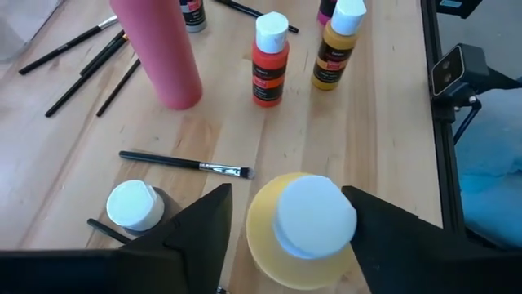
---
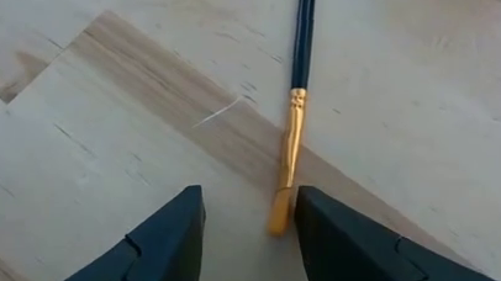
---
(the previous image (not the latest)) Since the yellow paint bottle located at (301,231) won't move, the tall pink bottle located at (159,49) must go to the right in the image to meet it.
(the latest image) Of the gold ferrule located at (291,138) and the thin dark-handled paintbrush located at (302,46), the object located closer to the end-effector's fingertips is the gold ferrule.
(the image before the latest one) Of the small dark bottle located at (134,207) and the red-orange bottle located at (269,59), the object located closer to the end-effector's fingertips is the small dark bottle.
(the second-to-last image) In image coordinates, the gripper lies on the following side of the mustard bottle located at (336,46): left.
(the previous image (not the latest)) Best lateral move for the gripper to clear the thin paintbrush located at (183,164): right.
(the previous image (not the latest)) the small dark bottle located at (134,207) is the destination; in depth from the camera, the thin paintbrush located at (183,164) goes closer
